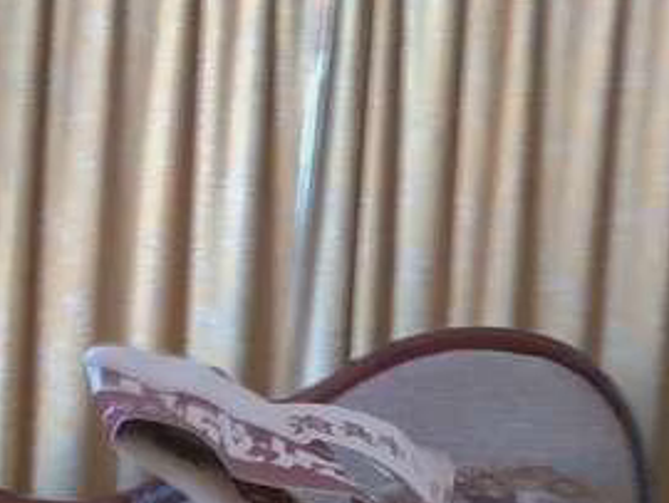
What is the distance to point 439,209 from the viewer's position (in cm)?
233.9

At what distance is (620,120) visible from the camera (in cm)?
236.4

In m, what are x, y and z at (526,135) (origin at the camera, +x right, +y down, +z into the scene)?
(0.452, -0.270, 2.356)

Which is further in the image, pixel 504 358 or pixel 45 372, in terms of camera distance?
pixel 45 372

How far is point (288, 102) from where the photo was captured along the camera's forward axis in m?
2.301

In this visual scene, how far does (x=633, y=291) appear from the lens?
2327 millimetres

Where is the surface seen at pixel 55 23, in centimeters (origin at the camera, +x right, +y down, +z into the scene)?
(-64.7, -52.4, 230.4)

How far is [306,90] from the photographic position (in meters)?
2.303

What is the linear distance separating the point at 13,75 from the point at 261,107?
1.907 ft

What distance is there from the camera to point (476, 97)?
2358 mm

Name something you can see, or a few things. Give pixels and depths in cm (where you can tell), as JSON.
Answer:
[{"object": "gold curtain", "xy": [266, 70], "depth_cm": 230.2}, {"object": "wrapper", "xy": [253, 442]}]

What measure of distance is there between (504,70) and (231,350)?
91.9 centimetres

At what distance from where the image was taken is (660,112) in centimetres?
235.9

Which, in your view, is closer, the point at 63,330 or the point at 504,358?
the point at 504,358

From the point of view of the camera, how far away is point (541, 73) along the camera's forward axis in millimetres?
2370

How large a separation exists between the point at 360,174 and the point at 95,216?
24.61 inches

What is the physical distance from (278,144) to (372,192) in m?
0.245
